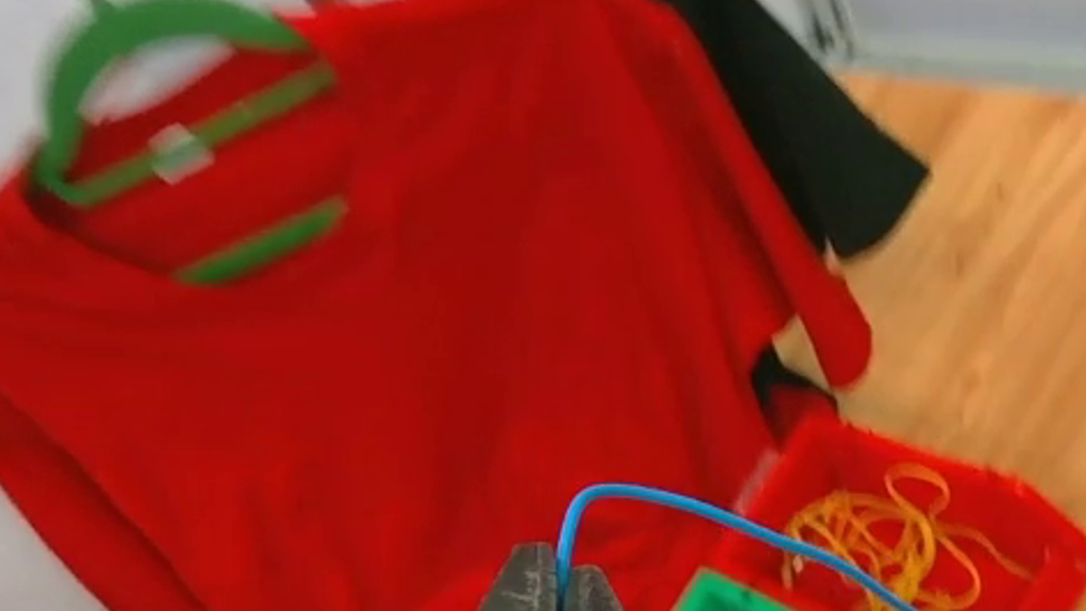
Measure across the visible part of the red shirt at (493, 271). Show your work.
True span ≈ 45.4 cm
Edges: (36, 527), (742, 132)
Span in pixels = √((742 - 36)² + (527 - 132)²) = 809 px
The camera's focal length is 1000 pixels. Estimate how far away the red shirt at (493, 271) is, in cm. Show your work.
Distance from the camera = focal length · true span / span in pixels = 1000 · 45.4 / 809 = 56.1 cm
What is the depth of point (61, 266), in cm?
47.8
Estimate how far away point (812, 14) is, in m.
0.94
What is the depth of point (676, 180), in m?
0.49
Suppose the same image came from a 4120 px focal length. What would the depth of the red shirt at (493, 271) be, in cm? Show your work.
Distance from the camera = focal length · true span / span in pixels = 4120 · 45.4 / 809 = 231.2 cm
